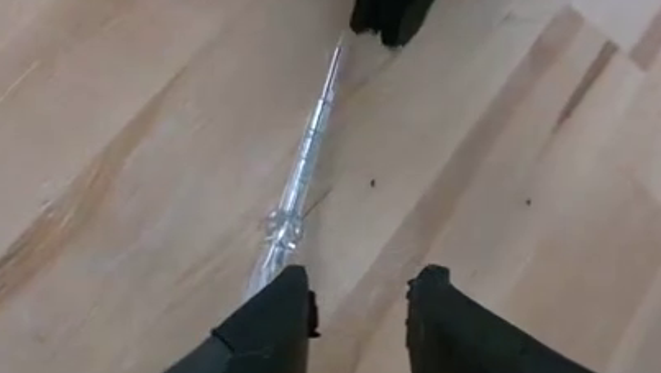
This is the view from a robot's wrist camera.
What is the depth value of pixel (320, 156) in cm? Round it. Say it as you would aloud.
seventeen centimetres
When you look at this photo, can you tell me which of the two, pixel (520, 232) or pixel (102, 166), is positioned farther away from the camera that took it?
pixel (520, 232)
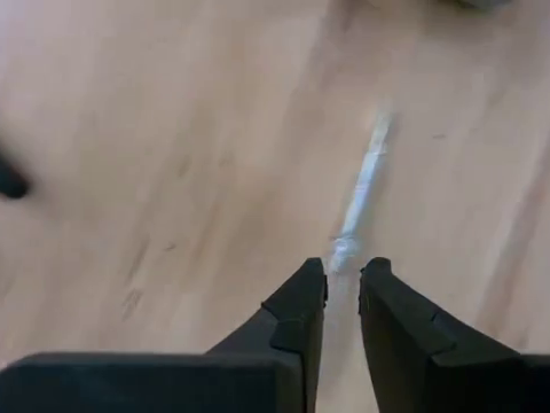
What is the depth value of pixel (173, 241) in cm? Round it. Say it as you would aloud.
sixteen centimetres
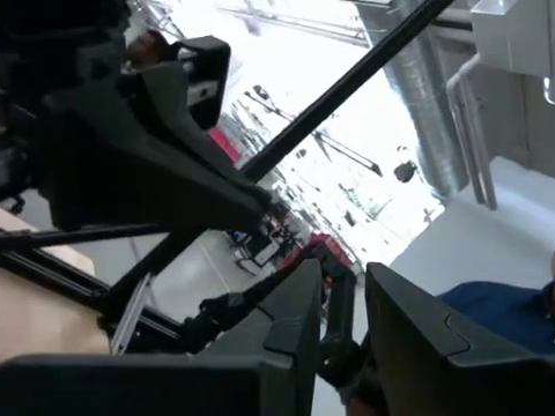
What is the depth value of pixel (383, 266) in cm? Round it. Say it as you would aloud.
ten centimetres
